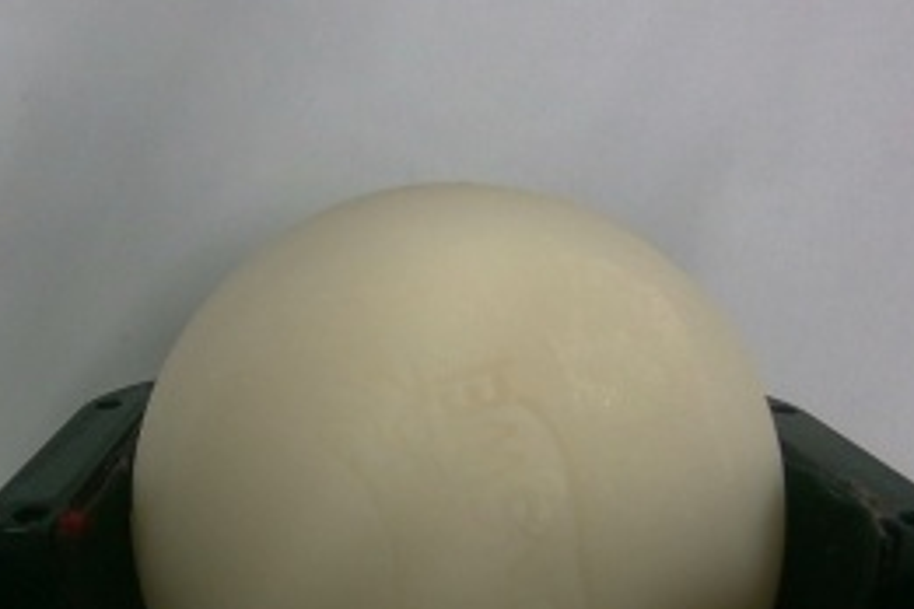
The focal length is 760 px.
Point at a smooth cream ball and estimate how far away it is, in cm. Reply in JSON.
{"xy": [460, 502], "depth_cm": 6.9}
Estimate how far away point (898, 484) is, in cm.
7.4
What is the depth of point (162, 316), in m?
0.13
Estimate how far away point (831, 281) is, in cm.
13.2
